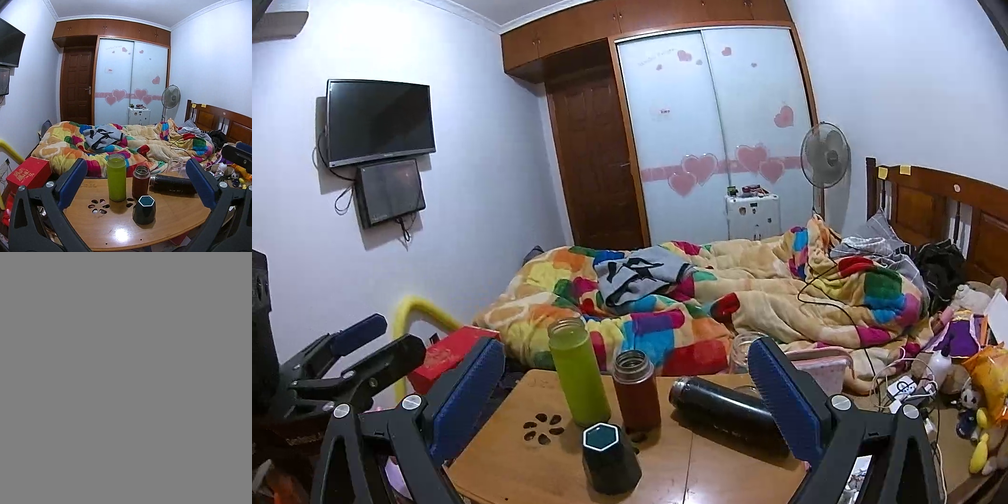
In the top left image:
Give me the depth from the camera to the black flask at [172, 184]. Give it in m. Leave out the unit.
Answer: 0.388
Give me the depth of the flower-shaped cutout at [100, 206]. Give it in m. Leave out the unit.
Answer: 0.339
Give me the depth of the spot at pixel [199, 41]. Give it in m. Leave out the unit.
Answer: 1.234
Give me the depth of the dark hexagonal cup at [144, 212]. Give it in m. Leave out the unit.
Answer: 0.258
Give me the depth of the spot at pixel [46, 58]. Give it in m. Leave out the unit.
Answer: 1.605
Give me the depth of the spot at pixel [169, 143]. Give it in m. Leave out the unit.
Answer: 1.008
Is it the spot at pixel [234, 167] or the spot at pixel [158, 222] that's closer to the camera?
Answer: spot at pixel [158, 222]
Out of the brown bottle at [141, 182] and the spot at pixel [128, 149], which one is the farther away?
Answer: spot at pixel [128, 149]
